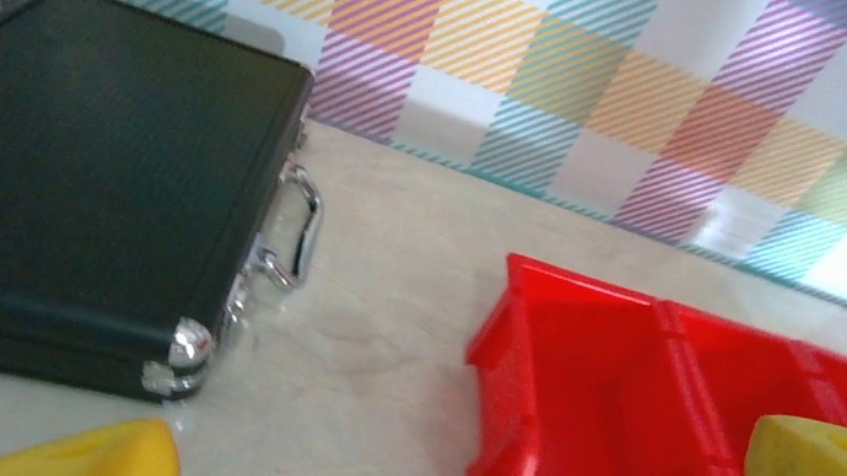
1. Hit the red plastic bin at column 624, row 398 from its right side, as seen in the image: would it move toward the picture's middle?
yes
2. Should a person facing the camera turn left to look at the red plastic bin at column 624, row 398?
yes
